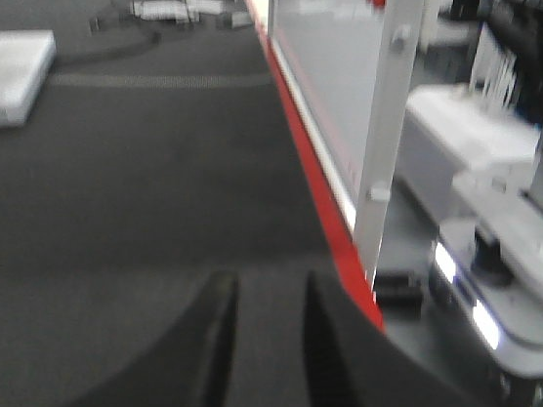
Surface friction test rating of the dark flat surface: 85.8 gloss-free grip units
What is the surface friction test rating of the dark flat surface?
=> The dark flat surface has a friction test rating of 85.8 gloss-free grip units.
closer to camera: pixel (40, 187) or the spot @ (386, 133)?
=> The spot @ (386, 133).
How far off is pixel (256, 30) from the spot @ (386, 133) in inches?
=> 50.0 inches.
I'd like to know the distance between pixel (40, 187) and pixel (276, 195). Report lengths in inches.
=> 14.6 inches.
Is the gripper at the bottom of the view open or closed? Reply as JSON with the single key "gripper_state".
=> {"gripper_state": "open"}
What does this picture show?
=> It shows a blurry close view of a dark flat surface with a red strip and a pale upright frame along its right side, a white object at the upper left, and pale equipment further right.
